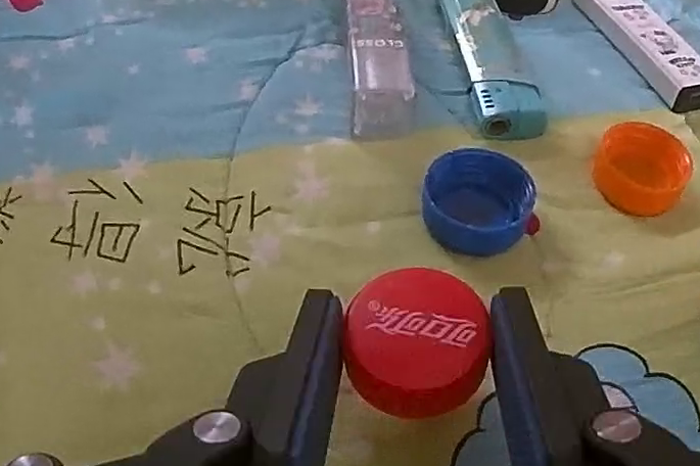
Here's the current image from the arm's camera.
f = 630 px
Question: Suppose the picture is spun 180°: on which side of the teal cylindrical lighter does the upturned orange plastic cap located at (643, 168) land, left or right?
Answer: Left.

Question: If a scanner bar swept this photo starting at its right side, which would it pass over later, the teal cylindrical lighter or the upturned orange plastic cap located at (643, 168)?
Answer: The teal cylindrical lighter.

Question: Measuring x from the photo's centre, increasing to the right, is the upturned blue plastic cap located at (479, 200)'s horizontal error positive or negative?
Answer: Positive.

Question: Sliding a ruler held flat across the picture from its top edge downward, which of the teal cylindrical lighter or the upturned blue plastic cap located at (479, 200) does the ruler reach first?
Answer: The teal cylindrical lighter.

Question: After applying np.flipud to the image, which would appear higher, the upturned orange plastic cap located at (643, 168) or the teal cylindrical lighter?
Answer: The upturned orange plastic cap.

